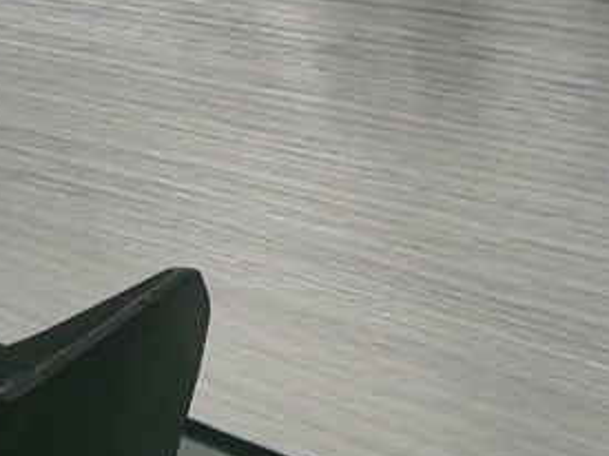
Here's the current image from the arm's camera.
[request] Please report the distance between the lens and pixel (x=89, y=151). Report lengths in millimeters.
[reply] 245 mm
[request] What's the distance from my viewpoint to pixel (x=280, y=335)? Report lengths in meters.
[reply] 0.264 m
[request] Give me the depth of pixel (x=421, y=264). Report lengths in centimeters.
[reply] 20.1 cm
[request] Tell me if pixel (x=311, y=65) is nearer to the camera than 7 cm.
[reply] no
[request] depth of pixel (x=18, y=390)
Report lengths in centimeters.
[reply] 9.7 cm
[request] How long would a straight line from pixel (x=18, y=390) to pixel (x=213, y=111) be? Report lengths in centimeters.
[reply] 11.4 cm
